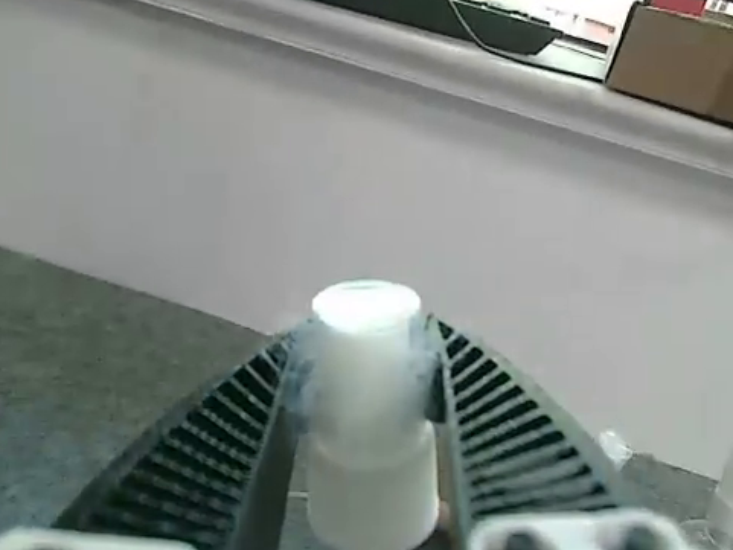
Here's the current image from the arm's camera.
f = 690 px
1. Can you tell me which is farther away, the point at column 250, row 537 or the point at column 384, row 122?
The point at column 384, row 122.
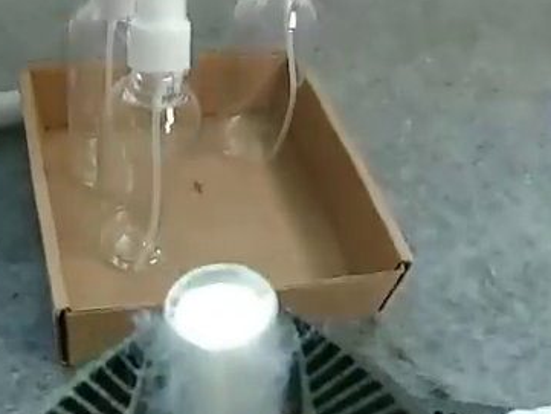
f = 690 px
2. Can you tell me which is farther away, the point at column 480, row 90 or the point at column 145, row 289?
The point at column 480, row 90.
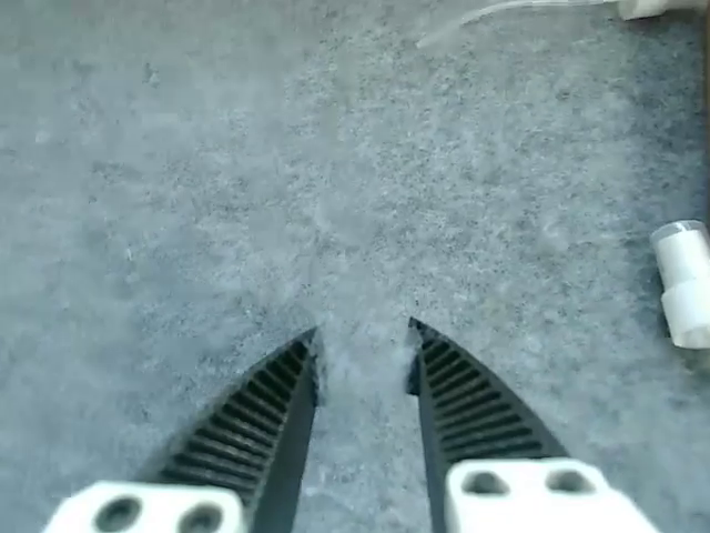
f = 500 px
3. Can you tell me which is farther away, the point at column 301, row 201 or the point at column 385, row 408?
The point at column 301, row 201.
